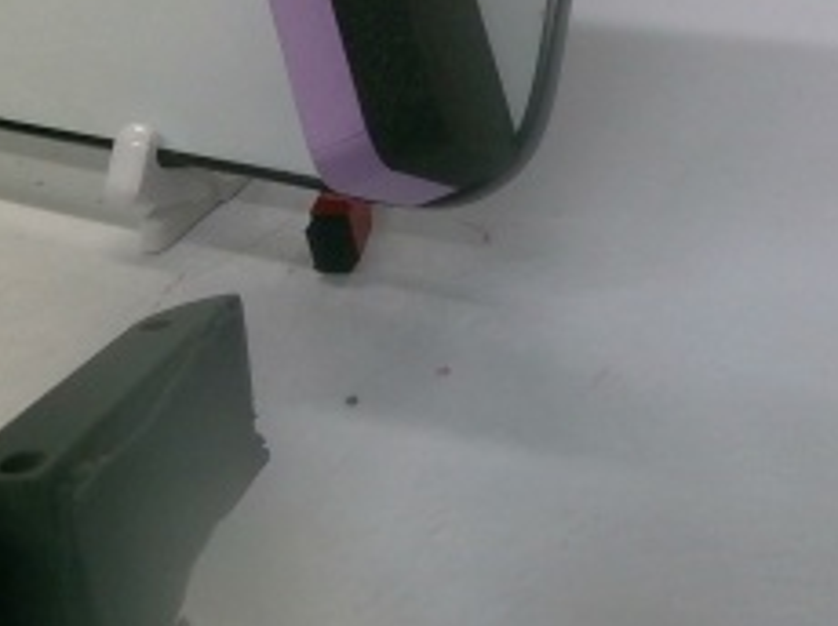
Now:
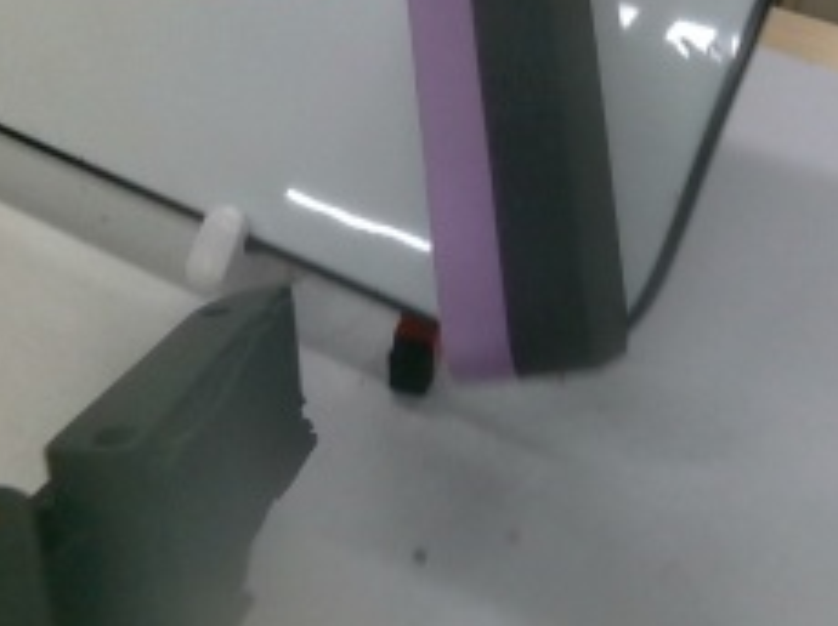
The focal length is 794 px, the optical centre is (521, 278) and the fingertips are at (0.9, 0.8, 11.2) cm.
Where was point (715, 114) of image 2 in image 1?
out of view
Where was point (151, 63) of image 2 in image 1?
[48, 12]
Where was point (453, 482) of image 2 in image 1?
[382, 337]
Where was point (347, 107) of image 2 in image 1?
[232, 8]
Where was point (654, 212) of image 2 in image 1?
[522, 28]
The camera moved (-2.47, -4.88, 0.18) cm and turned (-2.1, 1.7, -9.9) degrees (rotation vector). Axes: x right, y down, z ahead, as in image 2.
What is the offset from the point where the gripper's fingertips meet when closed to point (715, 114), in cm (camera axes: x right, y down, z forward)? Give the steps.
Match in image 1: out of view, so can't triangulate
Estimated depth ≈ 17.8 cm
Right of the camera = (x − centre x) × depth ÷ focal length = (715 − 521) × 17.8 ÷ 794 = 4.3 cm
Down from the camera = (y − centre y) × depth ÷ focal length = (114 − 278) × 17.8 ÷ 794 = -3.7 cm
Offset = (right, down, depth) − fingertips = (4.3, -3.7, 17.8) − (0.9, 0.8, 11.2) = (3.4, -4.5, 6.6) cm
Would closing now pinch that exact spot? no
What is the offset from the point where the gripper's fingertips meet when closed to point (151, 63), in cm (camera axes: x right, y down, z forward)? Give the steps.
Match in image 1: (48, 12)
Lens distortion: small
With the camera's turn undone = (48, 12) rotated by (2.1, -1.7, 9.9) degrees = (66, -108)
Parallax in y = -108 − 63 = -171 px
Pixels from centre = -108 − 278 = -386 px
Depth = (focal length × move down − pixels from centre × move ahead) ÷ parallax = (794 × (-4.88) − (-386) × 0.18) ÷ (-171) = (-3874.72 − (-69.48)) ÷ (-171) = -3805.24 ÷ (-171) = 22.3 cm
Right of the camera = (x − centre x) × depth ÷ focal length = (151 − 521) × 22.3 ÷ 794 = -10.4 cm
Down from the camera = (y − centre y) × depth ÷ focal length = (63 − 278) × 22.3 ÷ 794 = -6.0 cm
Offset = (right, down, depth) − fingertips = (-10.4, -6.0, 22.3) − (0.9, 0.8, 11.2) = (-11.3, -6.8, 11.1) cm
Would closing now pinch that exact spot? no
